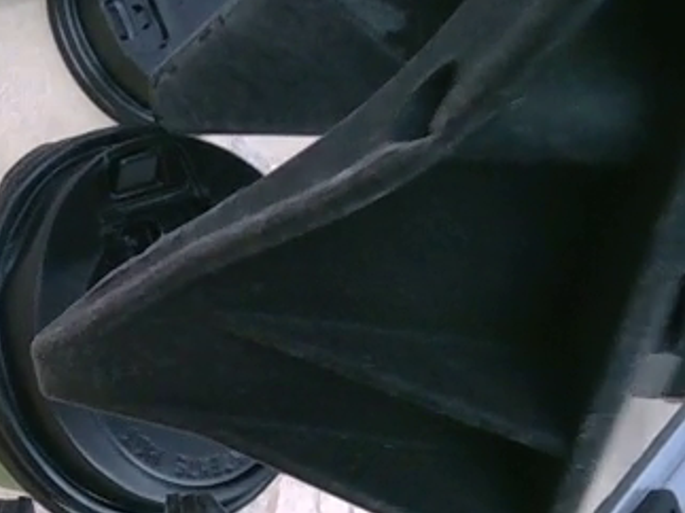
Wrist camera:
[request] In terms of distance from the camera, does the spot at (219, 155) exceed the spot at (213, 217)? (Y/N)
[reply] Y
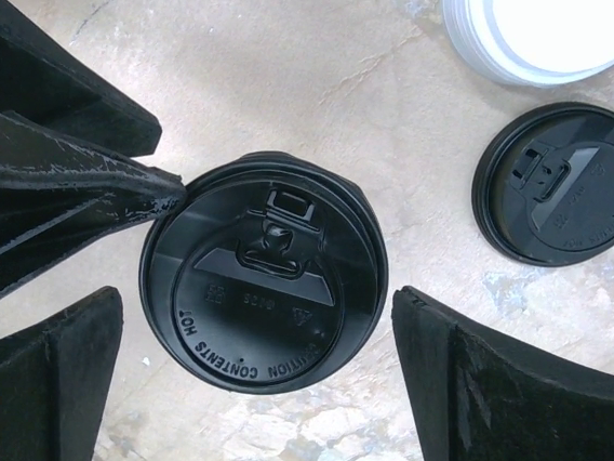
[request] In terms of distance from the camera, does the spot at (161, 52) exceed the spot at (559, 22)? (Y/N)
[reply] Y
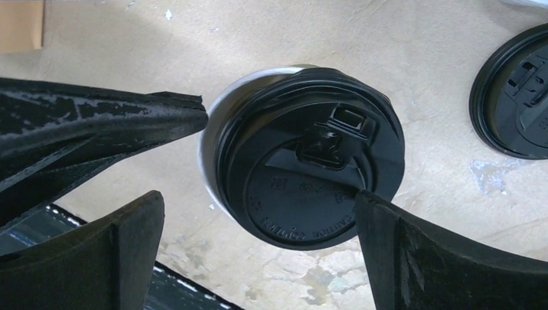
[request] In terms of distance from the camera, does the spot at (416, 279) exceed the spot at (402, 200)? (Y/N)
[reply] N
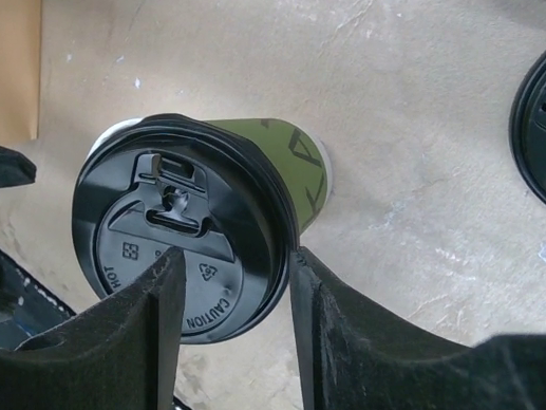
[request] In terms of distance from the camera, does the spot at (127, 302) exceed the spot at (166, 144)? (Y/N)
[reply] N
